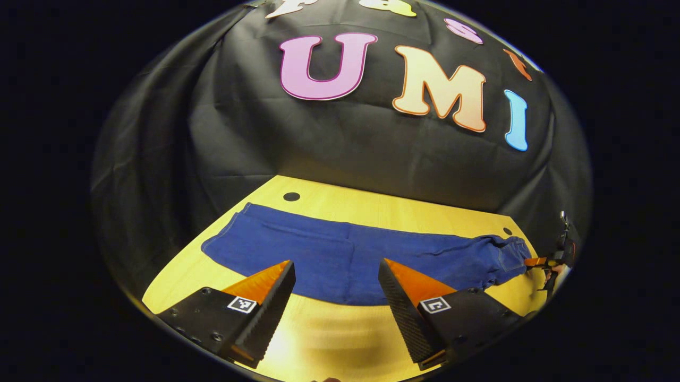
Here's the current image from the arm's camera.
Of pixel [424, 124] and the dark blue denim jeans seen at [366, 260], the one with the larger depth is pixel [424, 124].
